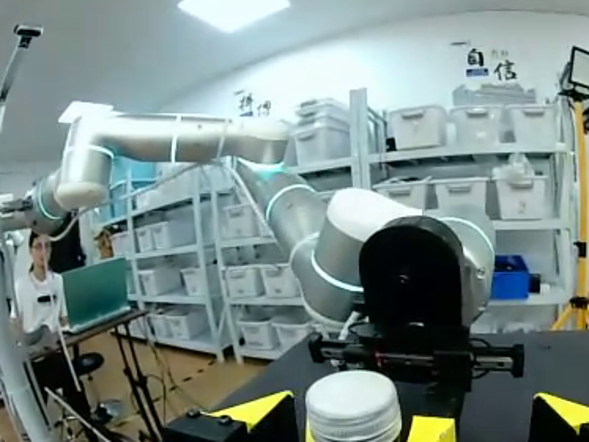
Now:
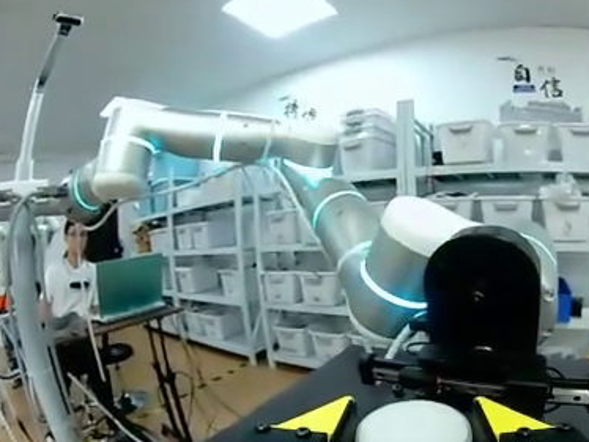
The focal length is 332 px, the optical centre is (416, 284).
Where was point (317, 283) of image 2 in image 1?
[277, 275]
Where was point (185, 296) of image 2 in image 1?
[149, 299]
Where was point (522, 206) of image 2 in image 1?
[475, 188]
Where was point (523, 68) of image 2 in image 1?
[477, 52]
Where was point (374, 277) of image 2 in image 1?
[322, 266]
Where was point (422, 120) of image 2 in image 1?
[376, 107]
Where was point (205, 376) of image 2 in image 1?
[175, 378]
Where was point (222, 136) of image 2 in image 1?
[178, 138]
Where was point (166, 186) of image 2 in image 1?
[125, 189]
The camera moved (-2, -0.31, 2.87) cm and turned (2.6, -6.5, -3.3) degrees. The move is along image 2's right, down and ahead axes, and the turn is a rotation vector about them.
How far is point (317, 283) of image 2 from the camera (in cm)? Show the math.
In image 1: (277, 275)
Lens distortion: too large to triangulate
Estimated depth ≈ 204.9 cm
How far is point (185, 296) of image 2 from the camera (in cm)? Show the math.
In image 1: (149, 299)
Lens distortion: too large to triangulate
Estimated depth ≈ 257.5 cm
